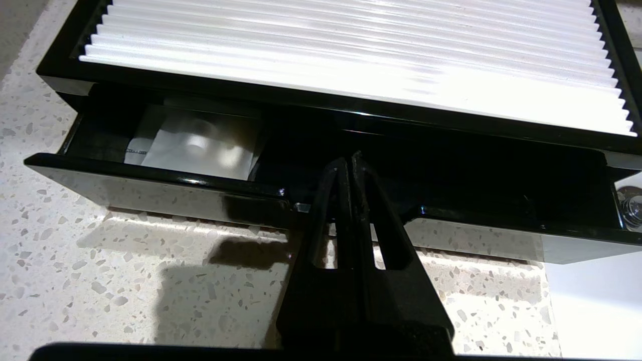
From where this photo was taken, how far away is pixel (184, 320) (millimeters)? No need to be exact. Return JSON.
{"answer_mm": 140}
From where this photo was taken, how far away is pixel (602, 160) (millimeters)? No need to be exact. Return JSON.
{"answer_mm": 116}
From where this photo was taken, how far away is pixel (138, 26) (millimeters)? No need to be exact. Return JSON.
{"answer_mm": 113}
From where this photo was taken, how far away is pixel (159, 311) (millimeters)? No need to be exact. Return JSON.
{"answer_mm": 140}
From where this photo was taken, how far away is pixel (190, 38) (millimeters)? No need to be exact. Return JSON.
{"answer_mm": 113}
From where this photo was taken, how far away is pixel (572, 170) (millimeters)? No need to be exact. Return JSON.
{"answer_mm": 126}
